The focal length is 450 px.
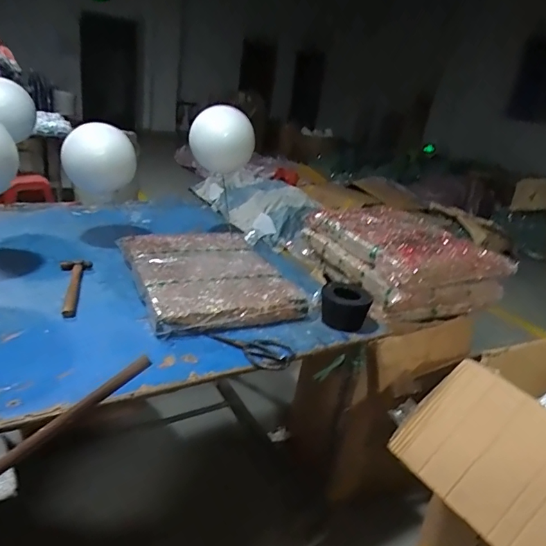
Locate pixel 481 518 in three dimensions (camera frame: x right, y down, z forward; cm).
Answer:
(36.3, 42.7, 77.6)

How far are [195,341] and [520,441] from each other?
640 mm

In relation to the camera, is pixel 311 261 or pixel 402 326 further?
pixel 311 261

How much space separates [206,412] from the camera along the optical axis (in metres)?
1.679

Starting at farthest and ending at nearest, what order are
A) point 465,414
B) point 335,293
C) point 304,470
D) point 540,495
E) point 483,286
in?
point 304,470
point 483,286
point 335,293
point 465,414
point 540,495

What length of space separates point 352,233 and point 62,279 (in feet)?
2.707

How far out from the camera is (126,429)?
1659 mm

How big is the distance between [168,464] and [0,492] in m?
0.508

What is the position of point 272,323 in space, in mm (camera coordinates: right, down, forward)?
(-1, 115, 1017)

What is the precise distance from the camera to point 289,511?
1.365 m

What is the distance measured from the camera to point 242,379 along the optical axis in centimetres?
187.5

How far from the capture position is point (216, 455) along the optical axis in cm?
152.4

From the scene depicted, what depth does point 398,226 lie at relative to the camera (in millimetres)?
1468

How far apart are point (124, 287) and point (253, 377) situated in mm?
931

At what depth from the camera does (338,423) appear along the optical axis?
1.184 m

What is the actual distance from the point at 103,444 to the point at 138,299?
2.758 feet

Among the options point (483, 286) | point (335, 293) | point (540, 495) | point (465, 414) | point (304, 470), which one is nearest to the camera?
point (540, 495)

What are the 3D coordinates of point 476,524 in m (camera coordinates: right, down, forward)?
(0.354, 0.438, 0.776)

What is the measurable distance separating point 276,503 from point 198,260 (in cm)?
80.3

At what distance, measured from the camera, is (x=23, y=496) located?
4.842 ft

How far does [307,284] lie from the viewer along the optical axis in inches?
51.18

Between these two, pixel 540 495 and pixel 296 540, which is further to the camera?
pixel 296 540

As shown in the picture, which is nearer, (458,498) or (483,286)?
(458,498)
